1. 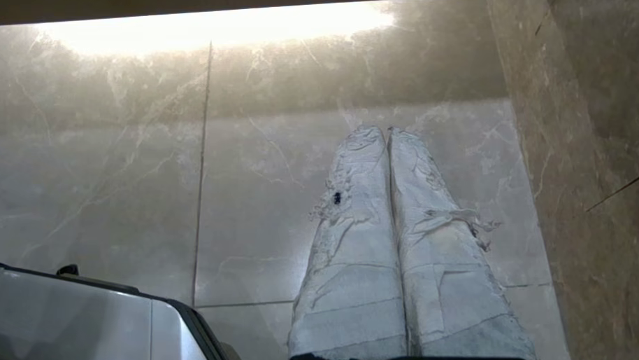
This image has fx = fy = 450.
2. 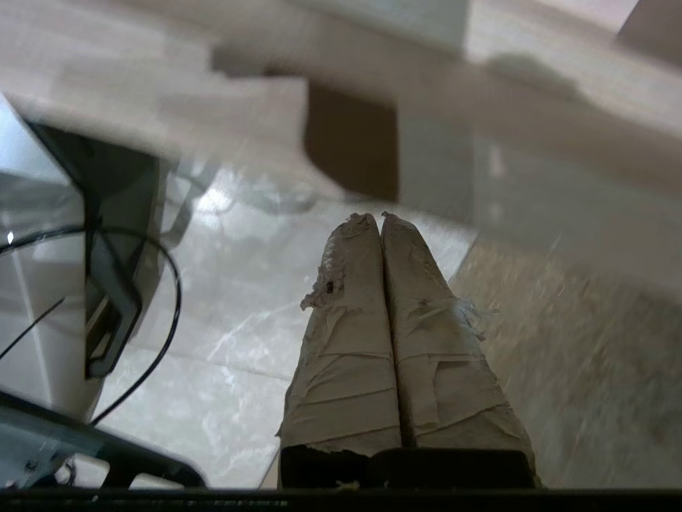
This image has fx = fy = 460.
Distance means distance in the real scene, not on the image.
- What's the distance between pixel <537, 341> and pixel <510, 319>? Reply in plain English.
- Just about 66 mm.
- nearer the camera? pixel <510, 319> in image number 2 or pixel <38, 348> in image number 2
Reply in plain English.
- Closer: pixel <38, 348> in image number 2
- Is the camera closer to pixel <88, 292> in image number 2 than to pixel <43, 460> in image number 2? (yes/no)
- no
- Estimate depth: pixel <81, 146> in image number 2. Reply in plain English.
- Close to 371 mm.
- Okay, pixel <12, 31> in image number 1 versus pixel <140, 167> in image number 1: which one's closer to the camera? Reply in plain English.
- Pixel <140, 167> in image number 1.
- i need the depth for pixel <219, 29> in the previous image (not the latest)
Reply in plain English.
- 922 mm or so.
